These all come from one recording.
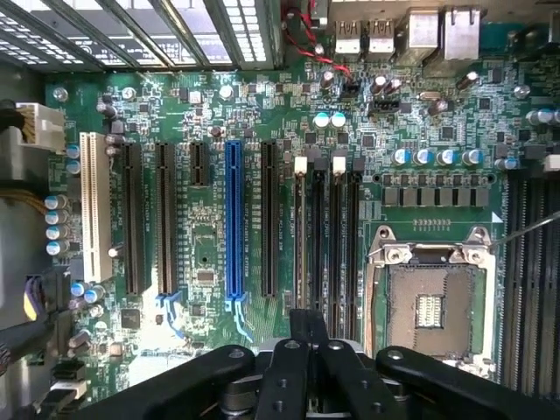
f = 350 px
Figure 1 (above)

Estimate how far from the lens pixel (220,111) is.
0.203 metres
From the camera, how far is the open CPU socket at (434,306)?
0.204 metres
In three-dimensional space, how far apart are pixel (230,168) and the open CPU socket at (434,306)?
0.145 metres
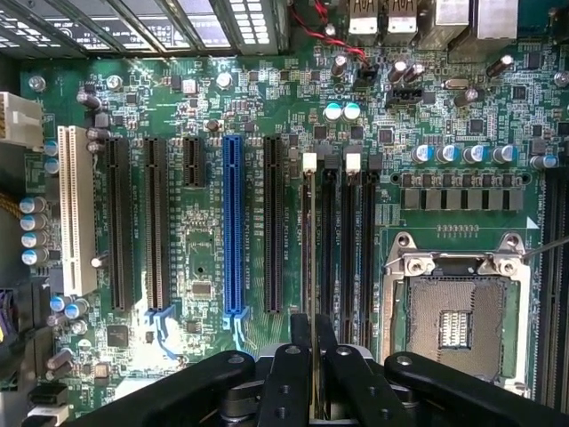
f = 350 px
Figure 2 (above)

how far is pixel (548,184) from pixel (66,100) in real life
0.255 metres
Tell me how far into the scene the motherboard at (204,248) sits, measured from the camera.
0.187 metres
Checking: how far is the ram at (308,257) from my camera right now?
0.184 metres
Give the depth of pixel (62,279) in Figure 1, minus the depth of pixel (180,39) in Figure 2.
0.036 metres
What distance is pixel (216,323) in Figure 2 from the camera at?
0.190 metres
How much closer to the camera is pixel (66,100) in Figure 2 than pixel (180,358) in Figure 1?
0.028 metres
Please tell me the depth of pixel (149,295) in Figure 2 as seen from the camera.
0.182 metres
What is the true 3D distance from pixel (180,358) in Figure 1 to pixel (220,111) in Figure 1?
0.152 metres
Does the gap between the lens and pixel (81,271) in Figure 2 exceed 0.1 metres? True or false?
true
